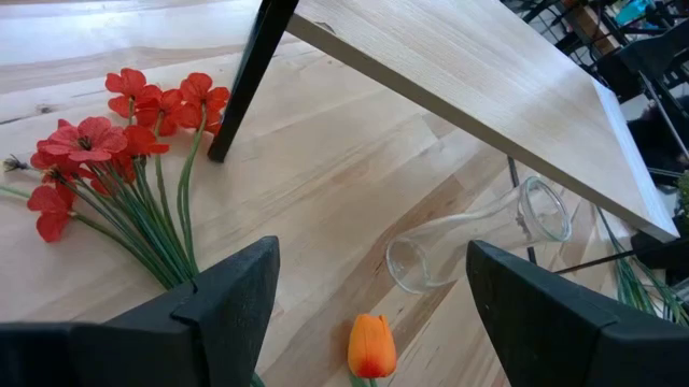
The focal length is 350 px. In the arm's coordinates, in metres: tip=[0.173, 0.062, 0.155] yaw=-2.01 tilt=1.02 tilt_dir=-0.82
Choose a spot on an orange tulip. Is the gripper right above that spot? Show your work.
Orange tulip: pixel (371, 356)
Where the gripper would land: (233, 339)
Offset right in the picture ≈ 0.092 m
Offset up in the picture ≈ -0.008 m
Picture right, in the arm's axes = (cos(yaw), sin(yaw)) = (cos(-2.01), sin(-2.01)) = (-0.425, -0.905)
Picture up, in the arm's axes = (-sin(yaw), cos(yaw)) = (0.905, -0.425)
Move = offset right × picture right + offset up × picture up = 0.092 × (-0.425, -0.905) + (-0.008) × (0.905, -0.425) = (-0.046, -0.080) m
Target = tip + move = (0.173, 0.062) + (-0.046, -0.080) = (0.127, -0.018) m
Distance to move = √((-0.046)² + (-0.080)²) = 0.092 m
Lined up (within 0.02 m)? 0.092 ≥ 0.02, so no
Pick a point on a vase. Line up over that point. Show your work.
Vase: pixel (522, 220)
Where the gripper would land: (233, 339)
Offset right in the picture ≈ 0.158 m
Offset up in the picture ≈ 0.075 m
Picture right, in the arm's axes = (cos(yaw), sin(yaw)) = (cos(-2.01), sin(-2.01)) = (-0.425, -0.905)
Picture up, in the arm's axes = (-sin(yaw), cos(yaw)) = (0.905, -0.425)
Move = offset right × picture right + offset up × picture up = 0.158 × (-0.425, -0.905) + 0.075 × (0.905, -0.425) = (0.001, -0.175) m
Target = tip + move = (0.173, 0.062) + (0.001, -0.175) = (0.174, -0.113) m
Distance to move = √(0.001² + (-0.175)²) = 0.175 m
Lined up already (within 0.02 m)? 0.175 ≥ 0.02, so no
